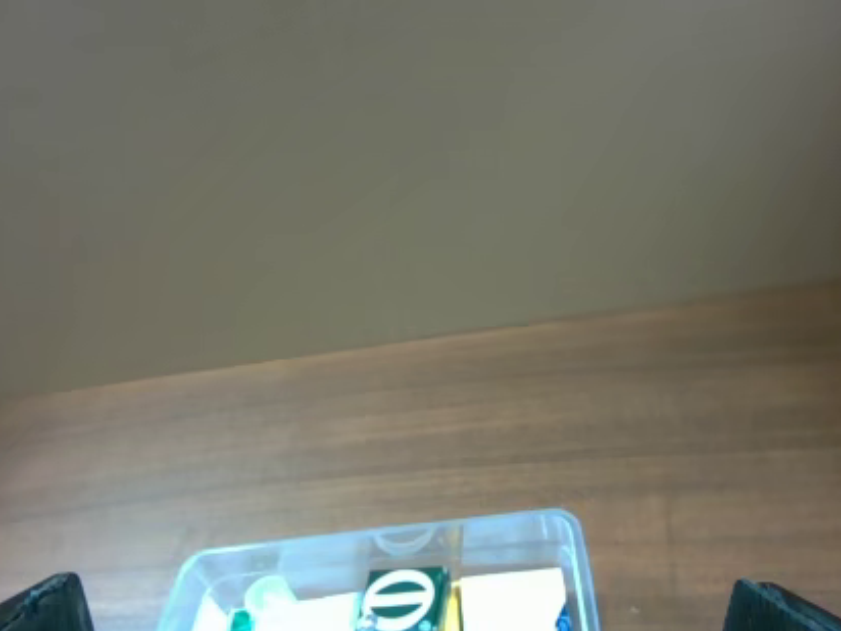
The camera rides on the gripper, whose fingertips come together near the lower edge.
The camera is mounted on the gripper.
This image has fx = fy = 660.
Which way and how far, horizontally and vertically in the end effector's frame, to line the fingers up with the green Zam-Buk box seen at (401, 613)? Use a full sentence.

Aligning the claw with the green Zam-Buk box seen at (401, 613) in the gripper frame takes 0.020 m left and 0.297 m down.

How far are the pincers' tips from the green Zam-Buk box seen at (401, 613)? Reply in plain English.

Distance from the fingertips to the green Zam-Buk box: 0.419 m.

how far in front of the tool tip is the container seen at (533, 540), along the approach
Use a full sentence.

The axial distance from the jaws to the container is 0.329 m.

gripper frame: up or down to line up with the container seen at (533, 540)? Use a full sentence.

For pointing at the container seen at (533, 540), the required vertical shift in the gripper's own frame is down.

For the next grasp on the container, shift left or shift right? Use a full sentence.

For alignment with the container, the direction of travel is right.

